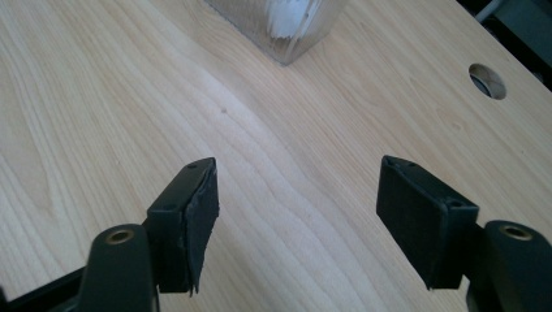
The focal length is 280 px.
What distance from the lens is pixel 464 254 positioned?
0.07 meters

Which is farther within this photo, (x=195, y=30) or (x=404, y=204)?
(x=195, y=30)

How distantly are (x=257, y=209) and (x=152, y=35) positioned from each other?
0.15 m

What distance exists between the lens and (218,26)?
229mm

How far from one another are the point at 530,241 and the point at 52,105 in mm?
219

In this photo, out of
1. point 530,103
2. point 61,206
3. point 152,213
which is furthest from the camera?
point 530,103

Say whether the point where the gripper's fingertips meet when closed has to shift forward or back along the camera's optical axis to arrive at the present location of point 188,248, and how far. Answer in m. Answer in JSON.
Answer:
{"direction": "back", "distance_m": 0.044}

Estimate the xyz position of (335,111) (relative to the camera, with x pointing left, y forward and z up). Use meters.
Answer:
(-0.048, 0.228, 0.036)

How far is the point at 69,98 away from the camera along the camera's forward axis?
170 mm

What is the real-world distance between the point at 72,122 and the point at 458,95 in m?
0.33

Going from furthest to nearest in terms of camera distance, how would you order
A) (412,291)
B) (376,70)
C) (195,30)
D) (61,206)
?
(376,70), (195,30), (412,291), (61,206)

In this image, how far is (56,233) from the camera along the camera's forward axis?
141 millimetres

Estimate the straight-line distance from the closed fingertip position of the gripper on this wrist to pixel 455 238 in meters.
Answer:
0.06

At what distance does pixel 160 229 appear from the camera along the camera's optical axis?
66 mm

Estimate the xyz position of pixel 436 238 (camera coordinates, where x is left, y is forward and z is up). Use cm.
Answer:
(-4.0, 6.9, -2.0)

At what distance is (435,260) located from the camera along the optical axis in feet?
0.23

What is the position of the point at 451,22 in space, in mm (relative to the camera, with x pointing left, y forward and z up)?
(-216, 345, 164)

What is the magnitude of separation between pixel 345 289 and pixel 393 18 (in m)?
0.28

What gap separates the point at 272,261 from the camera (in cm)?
16.5

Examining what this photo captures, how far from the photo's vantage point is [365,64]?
10.37 inches

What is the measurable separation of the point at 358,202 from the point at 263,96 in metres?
0.10

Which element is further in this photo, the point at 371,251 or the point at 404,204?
the point at 371,251

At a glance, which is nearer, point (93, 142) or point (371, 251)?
point (93, 142)

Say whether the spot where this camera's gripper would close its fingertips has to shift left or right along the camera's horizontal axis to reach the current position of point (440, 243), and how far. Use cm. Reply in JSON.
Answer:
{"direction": "right", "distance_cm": 3.1}

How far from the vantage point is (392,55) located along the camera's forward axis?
0.28m

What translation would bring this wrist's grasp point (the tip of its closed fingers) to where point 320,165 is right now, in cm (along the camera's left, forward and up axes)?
(-2.3, 9.0, -0.1)

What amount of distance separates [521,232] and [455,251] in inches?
0.56
